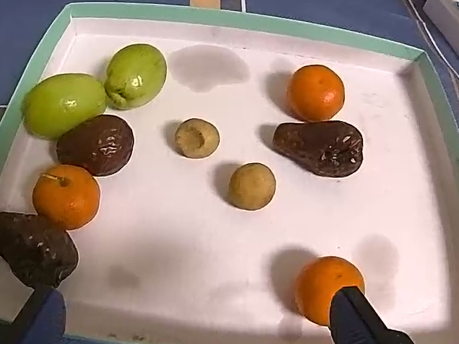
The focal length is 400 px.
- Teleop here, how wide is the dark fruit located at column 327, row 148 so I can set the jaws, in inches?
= 1.2
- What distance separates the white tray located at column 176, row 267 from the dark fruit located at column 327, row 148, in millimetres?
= 110
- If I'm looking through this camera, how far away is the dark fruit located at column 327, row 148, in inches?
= 8.7
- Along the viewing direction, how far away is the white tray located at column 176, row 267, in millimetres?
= 207
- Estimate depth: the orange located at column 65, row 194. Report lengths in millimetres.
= 194
